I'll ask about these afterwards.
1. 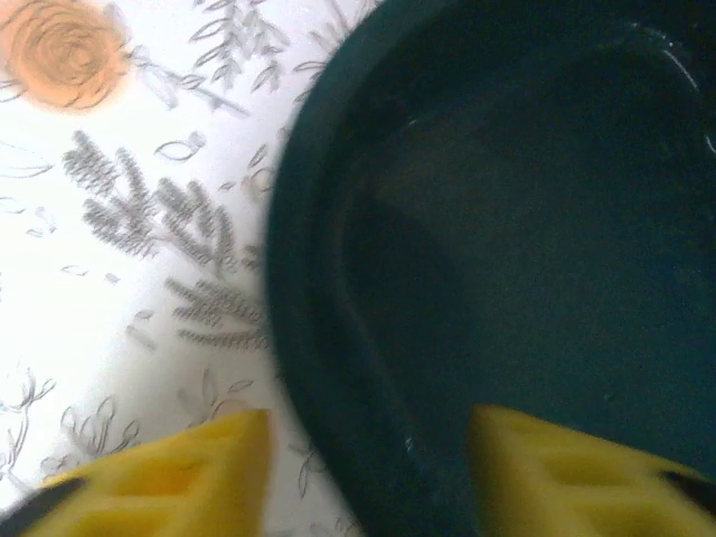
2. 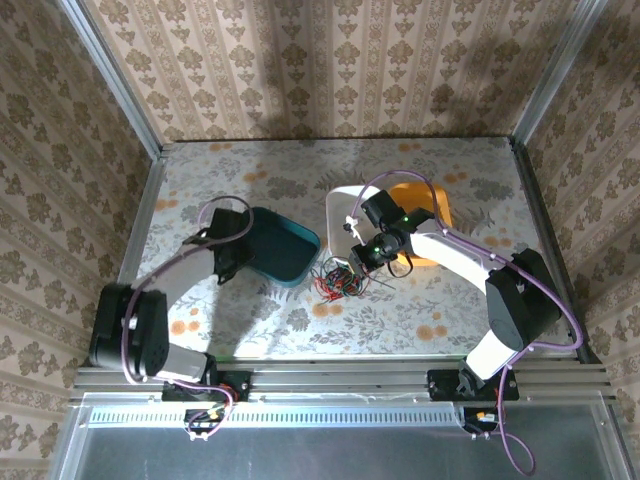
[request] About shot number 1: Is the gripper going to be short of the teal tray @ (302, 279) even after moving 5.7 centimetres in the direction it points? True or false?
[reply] false
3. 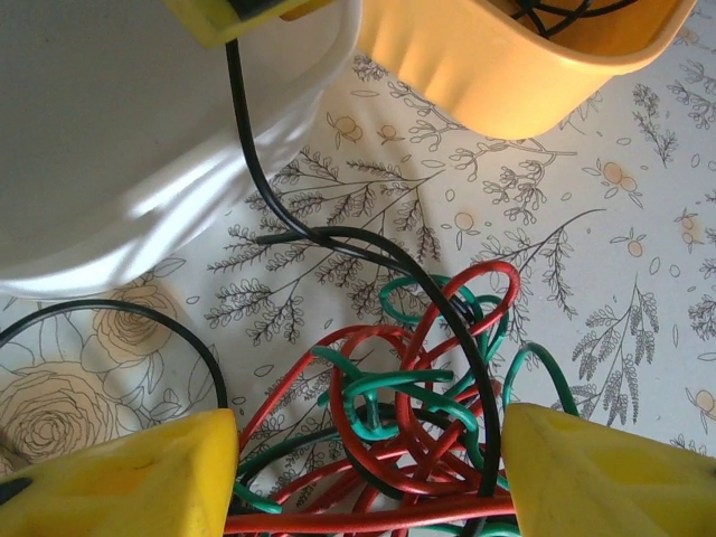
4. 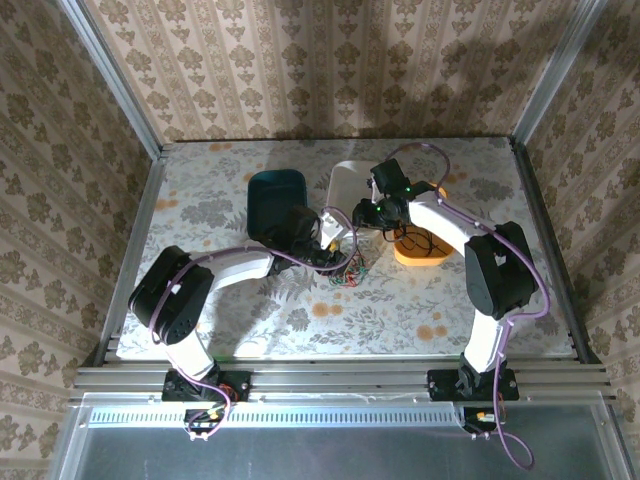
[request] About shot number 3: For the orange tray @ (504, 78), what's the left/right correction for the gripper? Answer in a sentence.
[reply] Centering the tool tip on the orange tray @ (504, 78) calls for a sideways translation of 5.1 centimetres to the right.
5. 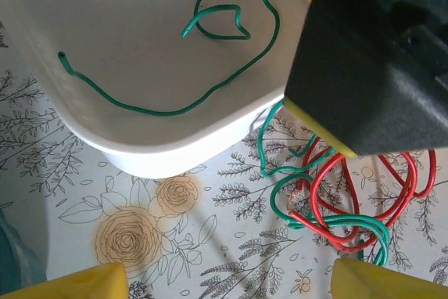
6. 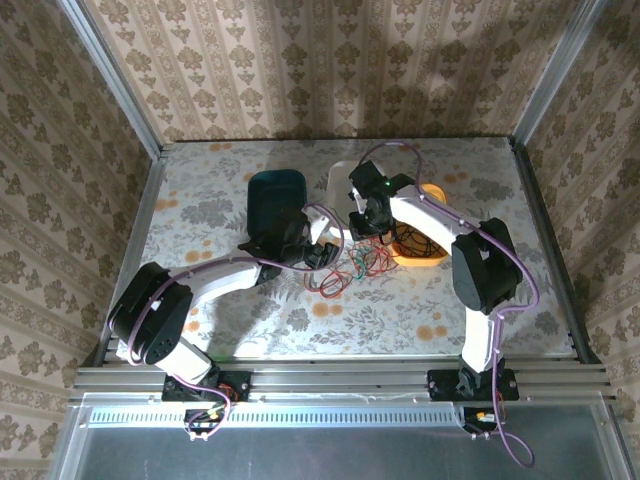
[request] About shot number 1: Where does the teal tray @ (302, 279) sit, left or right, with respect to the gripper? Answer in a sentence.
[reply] Relative to my fingers, the teal tray @ (302, 279) is on my left.
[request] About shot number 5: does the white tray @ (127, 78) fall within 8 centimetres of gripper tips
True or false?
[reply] false
